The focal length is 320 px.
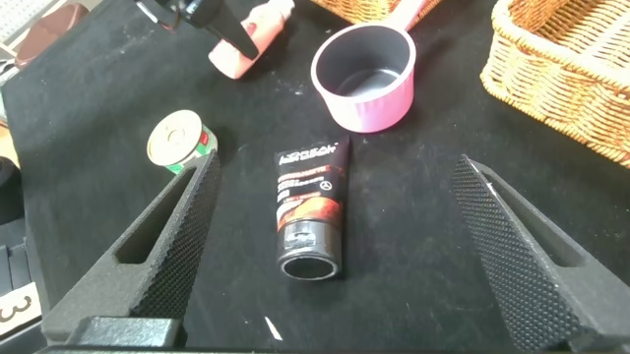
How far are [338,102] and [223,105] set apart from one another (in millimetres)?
172

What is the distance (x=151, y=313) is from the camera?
0.233 feet

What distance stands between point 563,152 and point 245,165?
274mm

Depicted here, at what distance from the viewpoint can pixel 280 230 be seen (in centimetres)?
24.3

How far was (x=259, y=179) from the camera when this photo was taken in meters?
0.32

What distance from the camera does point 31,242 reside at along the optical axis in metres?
0.39

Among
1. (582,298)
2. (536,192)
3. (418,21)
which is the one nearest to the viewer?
(582,298)

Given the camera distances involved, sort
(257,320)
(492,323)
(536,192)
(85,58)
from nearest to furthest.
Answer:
(492,323), (536,192), (257,320), (85,58)

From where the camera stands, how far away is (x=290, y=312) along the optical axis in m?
0.25

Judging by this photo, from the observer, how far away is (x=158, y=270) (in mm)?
74

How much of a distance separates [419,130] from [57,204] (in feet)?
1.46

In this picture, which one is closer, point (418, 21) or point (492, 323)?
point (492, 323)

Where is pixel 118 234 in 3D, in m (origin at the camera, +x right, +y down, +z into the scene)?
(-0.213, 0.059, 0.348)

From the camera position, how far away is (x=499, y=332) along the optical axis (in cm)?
20.6

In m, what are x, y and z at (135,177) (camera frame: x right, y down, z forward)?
(-0.210, -0.003, 0.377)

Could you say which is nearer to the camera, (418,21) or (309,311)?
(309,311)

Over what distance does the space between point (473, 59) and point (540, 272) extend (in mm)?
276

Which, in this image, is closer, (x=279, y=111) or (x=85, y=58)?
(x=279, y=111)

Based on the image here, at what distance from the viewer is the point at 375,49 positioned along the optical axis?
0.31 metres

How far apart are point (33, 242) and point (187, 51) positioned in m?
0.31

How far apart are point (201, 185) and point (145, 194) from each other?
0.30 m

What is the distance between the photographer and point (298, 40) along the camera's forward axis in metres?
0.39

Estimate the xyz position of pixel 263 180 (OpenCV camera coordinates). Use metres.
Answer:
(-0.049, 0.000, 0.316)
